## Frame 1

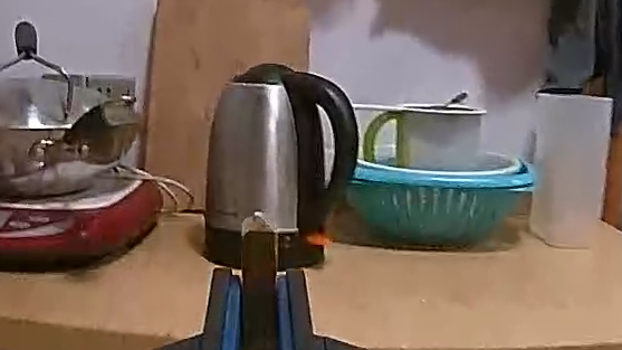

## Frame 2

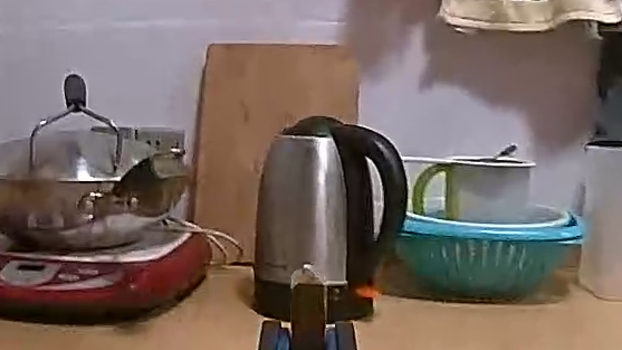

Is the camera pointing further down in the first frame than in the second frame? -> Yes.
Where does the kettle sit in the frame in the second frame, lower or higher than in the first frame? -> Lower.
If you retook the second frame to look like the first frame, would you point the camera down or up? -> Down.
